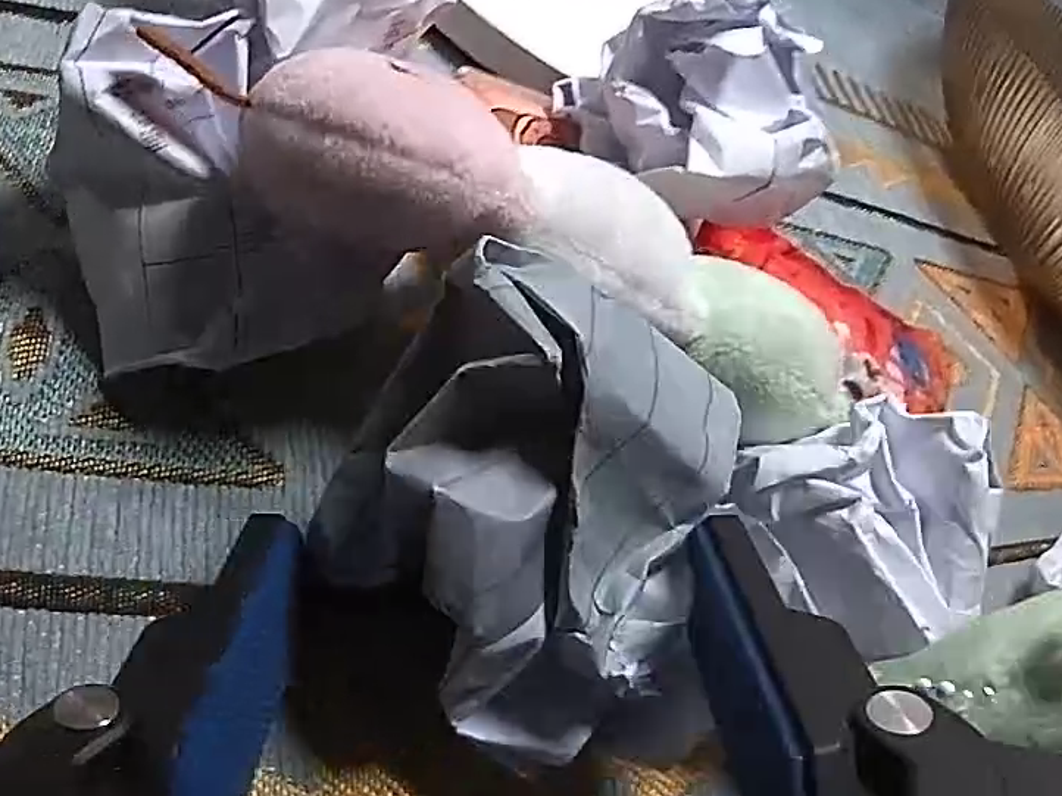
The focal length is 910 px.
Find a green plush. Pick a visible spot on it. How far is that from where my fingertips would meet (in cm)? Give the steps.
Where the fingertips would meet: pixel (484, 538), depth ≈ 13.1 cm
Green plush: pixel (762, 339), depth ≈ 14.2 cm
Forward = object depth − fingertip depth = 14.2 − 13.1 = 1.1 cm
Right of the fingertips ≈ 4.5 cm
Down from the fingertips ≈ -2.9 cm
Total distance = √(forward² + right² + down²) = √(1.1² + 4.5² + (-2.9)²) = 5.5 cm
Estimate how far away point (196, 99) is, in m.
0.129
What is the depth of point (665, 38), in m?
0.173
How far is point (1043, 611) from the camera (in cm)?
10.2
